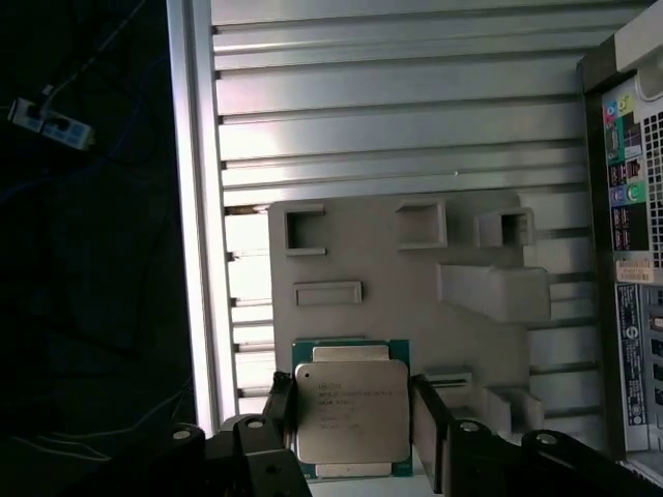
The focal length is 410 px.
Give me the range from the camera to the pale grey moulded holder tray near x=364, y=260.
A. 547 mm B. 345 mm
B
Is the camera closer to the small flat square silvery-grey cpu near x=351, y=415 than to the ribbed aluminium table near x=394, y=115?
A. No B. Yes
B
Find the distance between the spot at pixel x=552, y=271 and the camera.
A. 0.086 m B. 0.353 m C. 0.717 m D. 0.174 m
B
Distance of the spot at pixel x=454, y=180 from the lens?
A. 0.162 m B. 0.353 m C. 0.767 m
B
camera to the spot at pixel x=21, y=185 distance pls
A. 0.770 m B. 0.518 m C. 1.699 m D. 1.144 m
D
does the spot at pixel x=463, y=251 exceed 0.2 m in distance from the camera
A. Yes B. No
A
